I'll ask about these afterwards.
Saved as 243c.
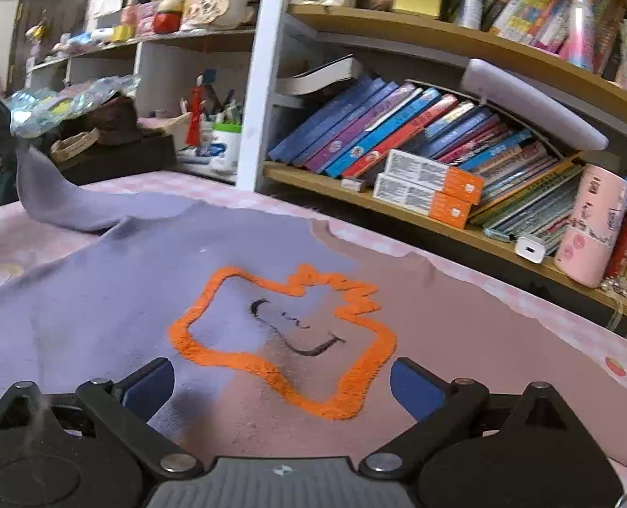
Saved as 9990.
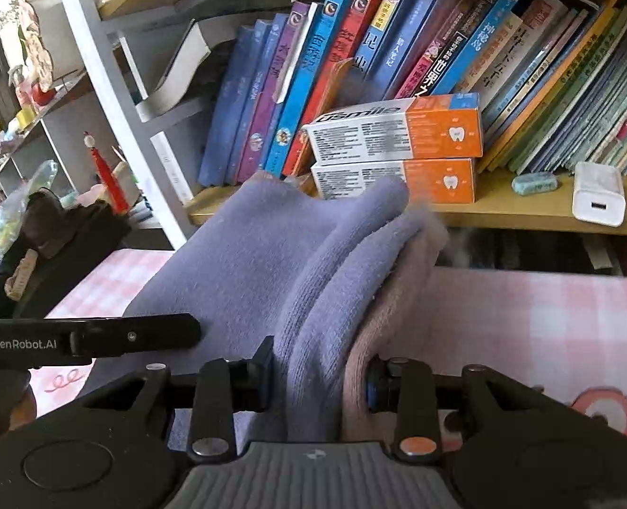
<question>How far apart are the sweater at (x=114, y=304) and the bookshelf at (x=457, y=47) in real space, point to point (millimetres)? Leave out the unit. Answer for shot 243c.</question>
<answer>555</answer>
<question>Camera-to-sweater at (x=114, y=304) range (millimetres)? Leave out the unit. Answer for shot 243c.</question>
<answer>214</answer>
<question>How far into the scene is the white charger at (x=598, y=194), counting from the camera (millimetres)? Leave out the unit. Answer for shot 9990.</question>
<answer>188</answer>
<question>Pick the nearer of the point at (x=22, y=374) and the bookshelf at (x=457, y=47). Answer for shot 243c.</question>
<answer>point at (x=22, y=374)</answer>
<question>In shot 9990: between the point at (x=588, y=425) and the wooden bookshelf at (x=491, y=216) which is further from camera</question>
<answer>wooden bookshelf at (x=491, y=216)</answer>
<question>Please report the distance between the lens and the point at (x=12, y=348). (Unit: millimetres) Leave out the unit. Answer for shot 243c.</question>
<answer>148</answer>
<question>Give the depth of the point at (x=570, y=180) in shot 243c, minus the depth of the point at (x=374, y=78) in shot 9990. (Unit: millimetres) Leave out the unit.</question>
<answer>131</answer>
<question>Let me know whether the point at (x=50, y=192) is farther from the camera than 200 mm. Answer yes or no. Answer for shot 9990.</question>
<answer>Yes</answer>
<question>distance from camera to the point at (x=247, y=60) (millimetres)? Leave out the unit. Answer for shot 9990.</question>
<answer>340</answer>
